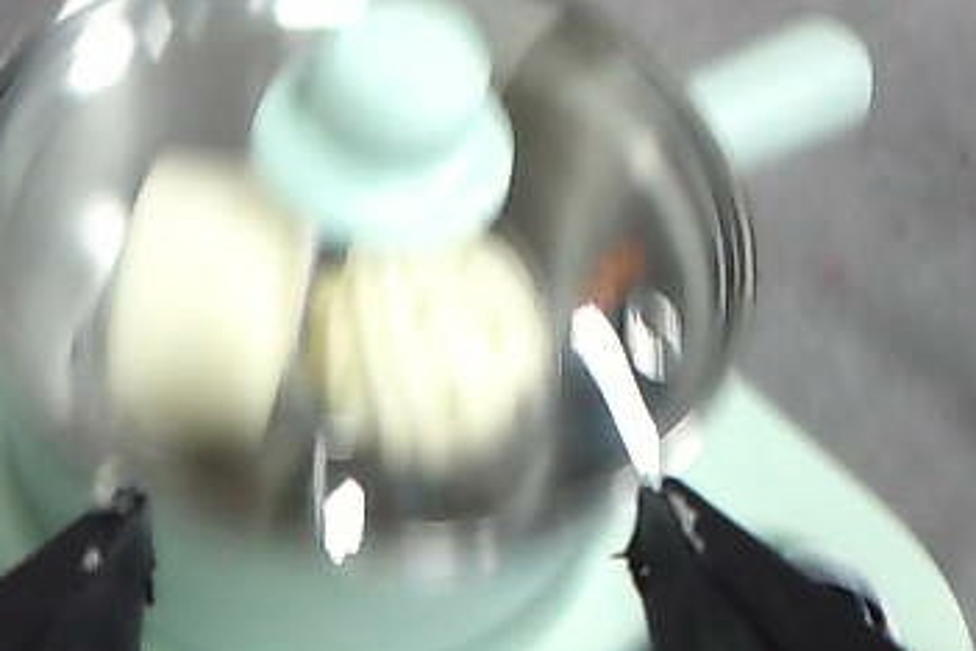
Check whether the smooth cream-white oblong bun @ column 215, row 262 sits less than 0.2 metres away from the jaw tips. Yes
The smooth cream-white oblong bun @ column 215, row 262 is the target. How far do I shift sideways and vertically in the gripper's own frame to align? Left: 0.039 metres and down: 0.029 metres
